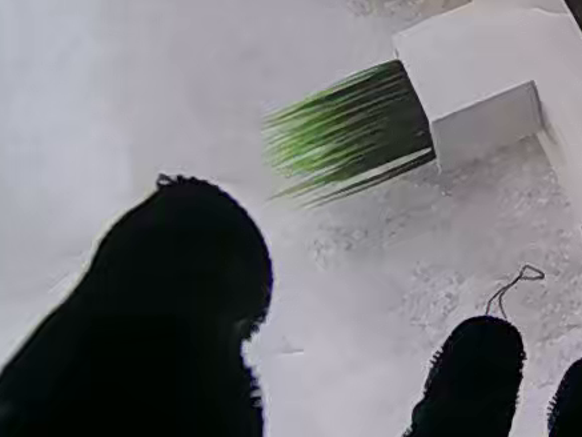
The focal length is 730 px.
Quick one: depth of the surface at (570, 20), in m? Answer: Close to 0.483 meters.
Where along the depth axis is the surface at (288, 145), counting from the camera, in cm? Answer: I'd say 53.2 centimeters.
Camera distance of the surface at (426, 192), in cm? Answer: Maybe 47.6 centimeters.
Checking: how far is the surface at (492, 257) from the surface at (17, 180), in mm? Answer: ~362 millimeters
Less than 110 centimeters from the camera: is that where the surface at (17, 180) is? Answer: yep
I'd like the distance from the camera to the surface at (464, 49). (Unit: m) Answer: That's 0.500 meters.
